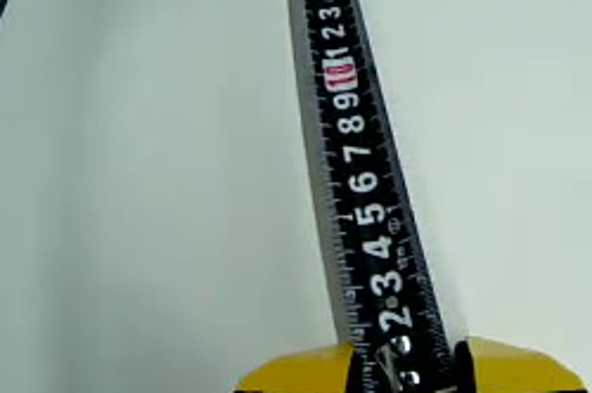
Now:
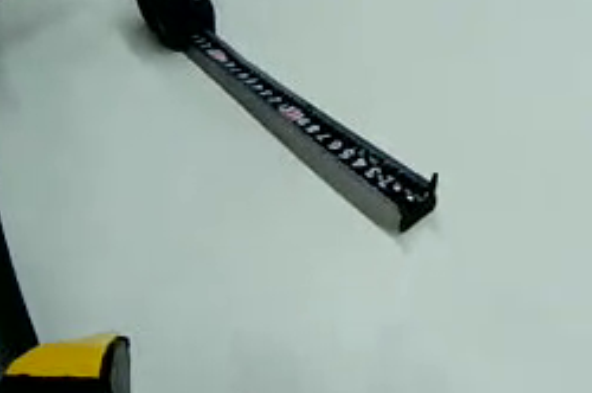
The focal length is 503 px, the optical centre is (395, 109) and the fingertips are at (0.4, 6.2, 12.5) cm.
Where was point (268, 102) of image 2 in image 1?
[320, 33]
